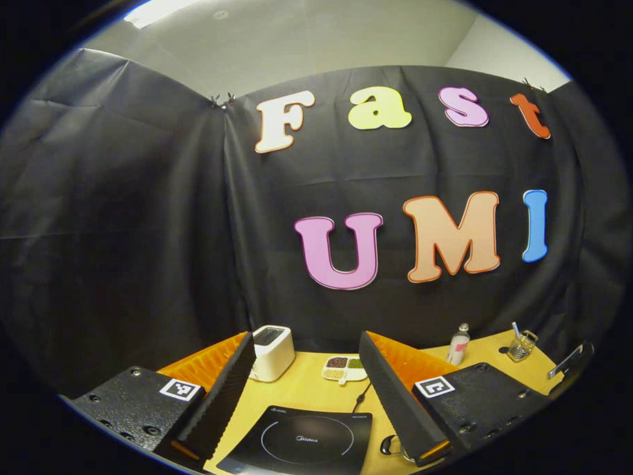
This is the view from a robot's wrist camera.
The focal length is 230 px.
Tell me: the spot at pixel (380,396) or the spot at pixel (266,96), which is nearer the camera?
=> spot at pixel (380,396)
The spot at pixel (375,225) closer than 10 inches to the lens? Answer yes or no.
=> No.
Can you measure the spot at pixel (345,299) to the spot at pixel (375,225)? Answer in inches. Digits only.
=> 11.9
